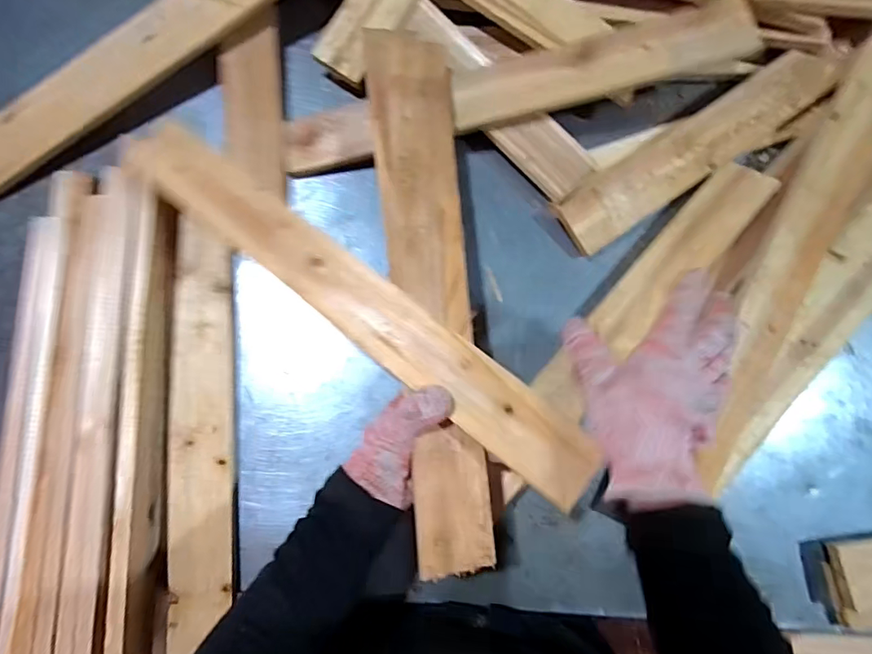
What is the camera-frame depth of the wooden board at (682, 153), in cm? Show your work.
Edges: (566, 231), (840, 55)
Real span parallel to the image plane ≈ 35.5 cm
Span in the image = √((840 − 566)² + (231 − 55)²) = 326 px
Focal length ≈ 490 px
Depth = focal length × real span / span in the image = 490 × 35.5 / 326 = 53.4 cm
